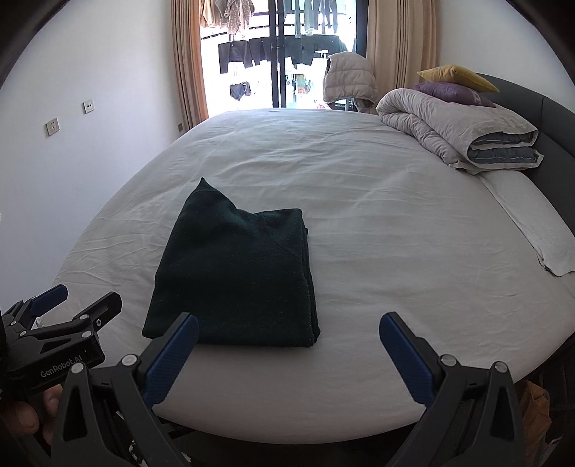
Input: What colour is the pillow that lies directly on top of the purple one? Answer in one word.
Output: Yellow
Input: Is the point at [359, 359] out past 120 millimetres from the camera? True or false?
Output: True.
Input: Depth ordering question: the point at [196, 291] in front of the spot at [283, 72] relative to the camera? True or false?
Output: True.
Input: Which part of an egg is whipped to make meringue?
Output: The egg white
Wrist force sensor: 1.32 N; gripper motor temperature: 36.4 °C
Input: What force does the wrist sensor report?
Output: 1.32 N
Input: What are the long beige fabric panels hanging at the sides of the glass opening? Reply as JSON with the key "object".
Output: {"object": "curtains"}
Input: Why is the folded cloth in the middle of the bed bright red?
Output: The folded cloth in the middle of the bed isn't bright red; it is a very dark, blackish green.
